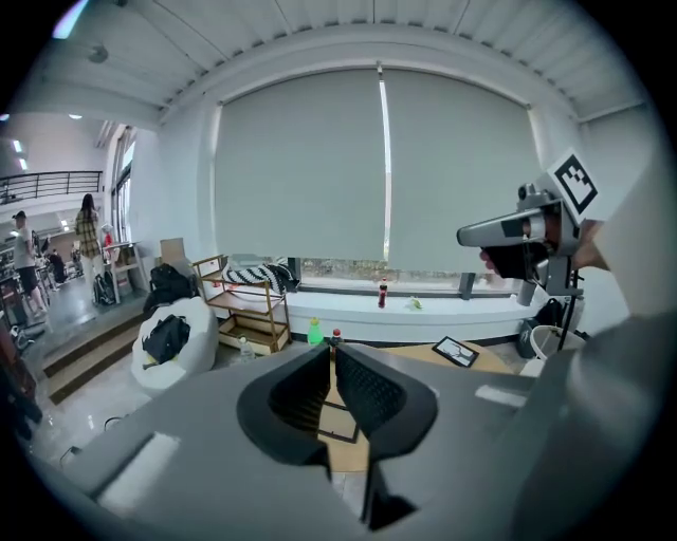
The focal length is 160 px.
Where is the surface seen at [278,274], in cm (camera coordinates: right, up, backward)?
(-41.5, -4.5, -113.0)

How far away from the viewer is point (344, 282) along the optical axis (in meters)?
1.586

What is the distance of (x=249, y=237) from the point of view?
1.466 m

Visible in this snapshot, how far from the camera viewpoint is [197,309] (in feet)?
3.508

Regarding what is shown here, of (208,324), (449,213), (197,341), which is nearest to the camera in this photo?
(197,341)

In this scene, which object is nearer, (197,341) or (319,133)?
(197,341)

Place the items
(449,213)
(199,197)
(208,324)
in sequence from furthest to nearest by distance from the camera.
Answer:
(199,197), (449,213), (208,324)

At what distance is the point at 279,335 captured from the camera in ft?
4.074

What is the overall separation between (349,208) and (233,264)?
974 millimetres

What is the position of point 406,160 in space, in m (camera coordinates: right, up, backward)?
(0.566, 0.860, -1.064)

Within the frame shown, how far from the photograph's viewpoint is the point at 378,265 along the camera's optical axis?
1478 millimetres

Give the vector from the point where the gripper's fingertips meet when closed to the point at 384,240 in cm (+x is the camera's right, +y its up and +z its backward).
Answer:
(39.2, 28.0, -115.0)

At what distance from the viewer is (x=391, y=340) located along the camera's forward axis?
1.252m

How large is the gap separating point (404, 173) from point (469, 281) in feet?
3.713

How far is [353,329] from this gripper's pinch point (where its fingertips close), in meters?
1.265

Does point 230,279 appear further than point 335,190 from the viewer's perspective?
No

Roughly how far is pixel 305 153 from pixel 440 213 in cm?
123.5

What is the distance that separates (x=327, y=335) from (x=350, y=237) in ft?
2.889

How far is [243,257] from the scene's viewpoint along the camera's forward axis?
108.3 centimetres

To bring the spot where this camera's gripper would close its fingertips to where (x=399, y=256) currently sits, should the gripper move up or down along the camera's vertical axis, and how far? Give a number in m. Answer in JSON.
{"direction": "up", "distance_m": 0.152}

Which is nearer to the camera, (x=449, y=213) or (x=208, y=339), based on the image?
(x=208, y=339)

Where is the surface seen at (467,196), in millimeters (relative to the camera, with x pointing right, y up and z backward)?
(1091, 599, -1035)

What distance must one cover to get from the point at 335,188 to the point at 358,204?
225 mm

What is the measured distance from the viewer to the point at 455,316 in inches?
42.54

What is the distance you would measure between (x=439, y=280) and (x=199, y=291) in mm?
2528

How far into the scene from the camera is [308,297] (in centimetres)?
146.4

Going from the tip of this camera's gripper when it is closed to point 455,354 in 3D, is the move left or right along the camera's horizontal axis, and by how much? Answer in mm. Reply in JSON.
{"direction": "right", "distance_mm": 568}
